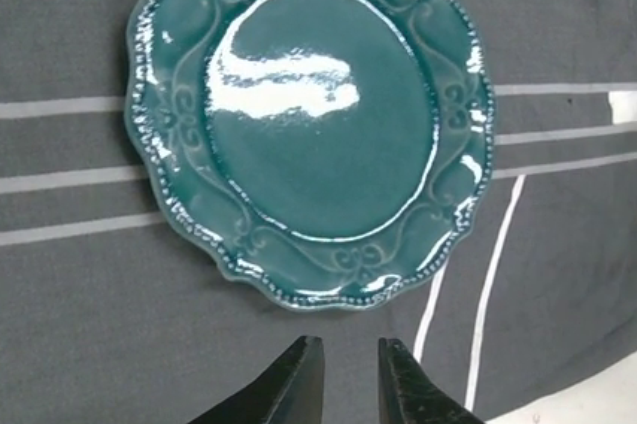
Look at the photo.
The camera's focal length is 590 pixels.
### How far should you strafe to line up with the teal plate located at column 311, row 103? A rough figure will do. Use a full sentence.
With respect to the gripper tips, the lateral displacement of the teal plate located at column 311, row 103 is 24 millimeters to the left.

